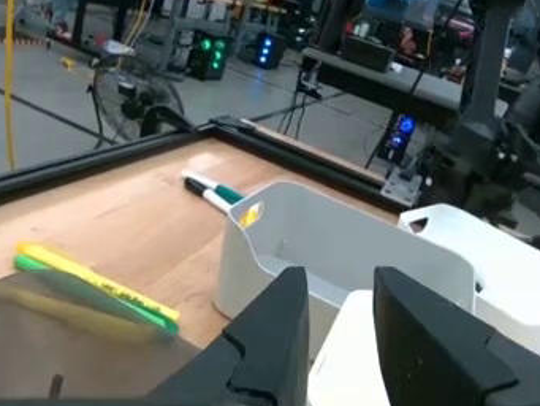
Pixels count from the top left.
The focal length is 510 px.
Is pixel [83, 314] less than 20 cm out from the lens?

no

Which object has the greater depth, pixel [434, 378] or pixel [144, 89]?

pixel [144, 89]

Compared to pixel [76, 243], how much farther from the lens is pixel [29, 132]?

approximately 205.8 cm

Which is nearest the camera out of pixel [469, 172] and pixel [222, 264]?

pixel [222, 264]

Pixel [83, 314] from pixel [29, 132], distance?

approximately 241.4 cm

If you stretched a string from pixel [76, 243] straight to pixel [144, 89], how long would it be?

approximately 238.5 cm

